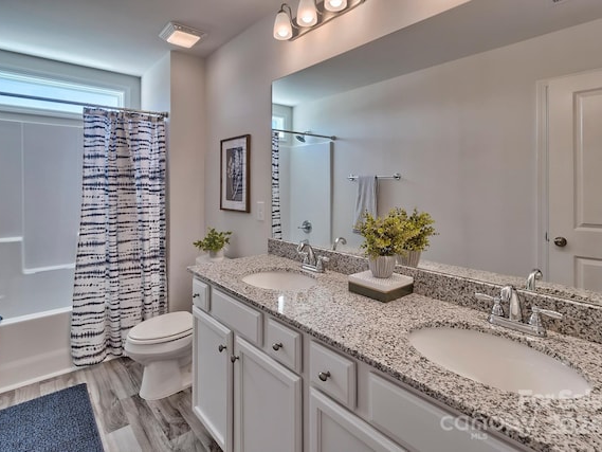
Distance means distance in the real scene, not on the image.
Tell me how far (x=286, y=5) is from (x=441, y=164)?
119cm

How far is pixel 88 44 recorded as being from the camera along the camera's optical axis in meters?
2.40

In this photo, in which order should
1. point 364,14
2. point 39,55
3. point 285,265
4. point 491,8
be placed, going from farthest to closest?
point 39,55 > point 285,265 > point 364,14 > point 491,8

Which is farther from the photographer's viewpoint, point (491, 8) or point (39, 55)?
point (39, 55)

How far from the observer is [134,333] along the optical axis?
2.02m

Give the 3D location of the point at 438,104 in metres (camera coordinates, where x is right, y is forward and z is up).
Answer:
(0.53, 1.31, 0.47)

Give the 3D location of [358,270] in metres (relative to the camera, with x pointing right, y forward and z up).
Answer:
(0.27, 1.58, -0.21)

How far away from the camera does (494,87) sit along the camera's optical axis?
3.82ft

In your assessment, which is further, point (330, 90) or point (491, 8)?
point (330, 90)

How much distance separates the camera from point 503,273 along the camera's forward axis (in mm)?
1172

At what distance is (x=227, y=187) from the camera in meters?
2.45

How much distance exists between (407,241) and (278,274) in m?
0.71

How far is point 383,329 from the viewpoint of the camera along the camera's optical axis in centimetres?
98

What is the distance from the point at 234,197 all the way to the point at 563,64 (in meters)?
1.88

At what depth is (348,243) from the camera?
1.67m

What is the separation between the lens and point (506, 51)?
1.13 m

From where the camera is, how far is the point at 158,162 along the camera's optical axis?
102 inches

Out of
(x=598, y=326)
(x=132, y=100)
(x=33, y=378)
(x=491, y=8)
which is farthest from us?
(x=132, y=100)

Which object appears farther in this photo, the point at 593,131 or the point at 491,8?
the point at 491,8

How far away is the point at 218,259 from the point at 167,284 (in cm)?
66

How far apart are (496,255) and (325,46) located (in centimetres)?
128

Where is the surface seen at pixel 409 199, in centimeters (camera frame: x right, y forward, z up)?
(45, 141, 11)

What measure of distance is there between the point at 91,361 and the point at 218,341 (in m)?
1.48
